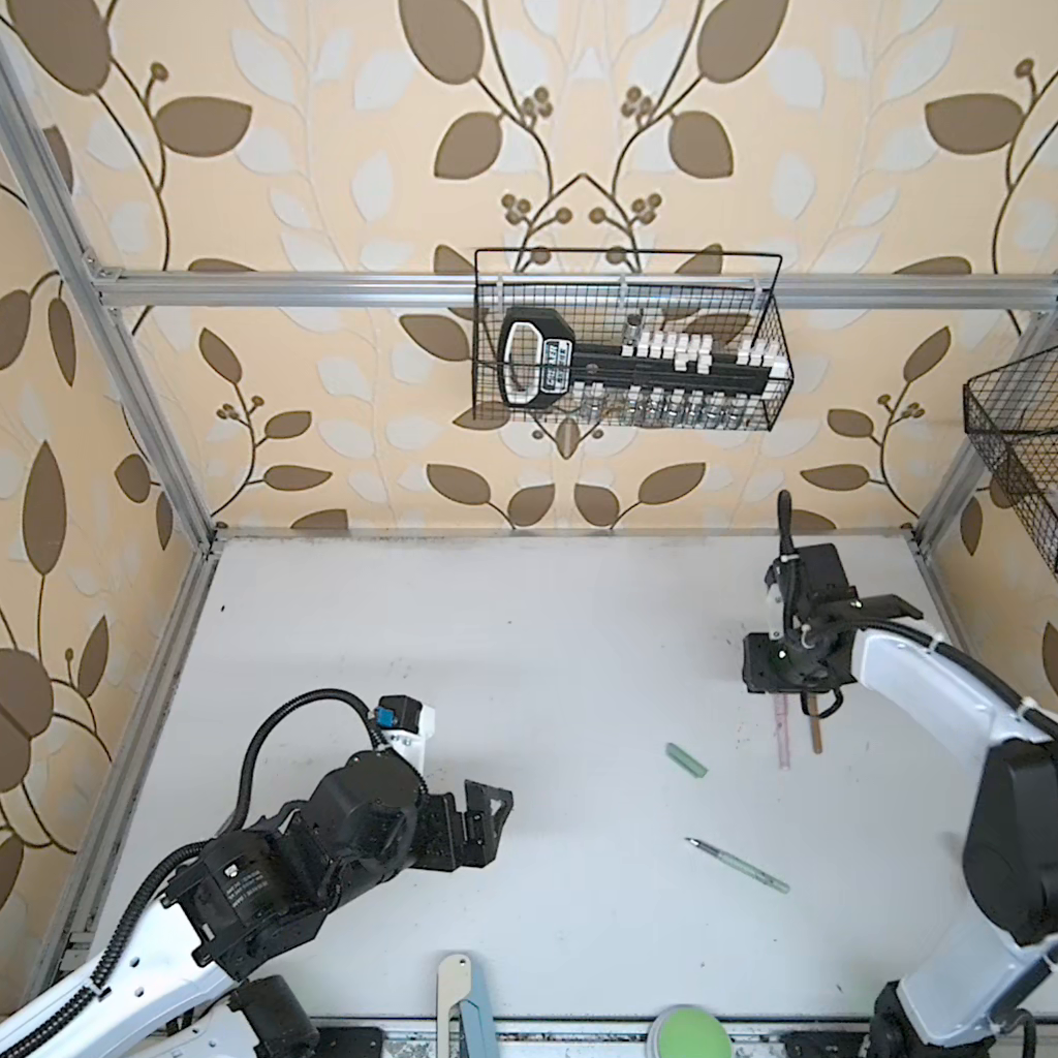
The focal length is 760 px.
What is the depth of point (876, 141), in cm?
81.4
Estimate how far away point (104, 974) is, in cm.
45.8
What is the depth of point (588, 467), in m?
1.159
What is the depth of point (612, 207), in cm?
87.2
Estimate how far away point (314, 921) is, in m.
0.518
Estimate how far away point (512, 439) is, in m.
1.127
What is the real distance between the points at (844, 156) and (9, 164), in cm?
90.1
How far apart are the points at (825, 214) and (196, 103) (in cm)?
70.0
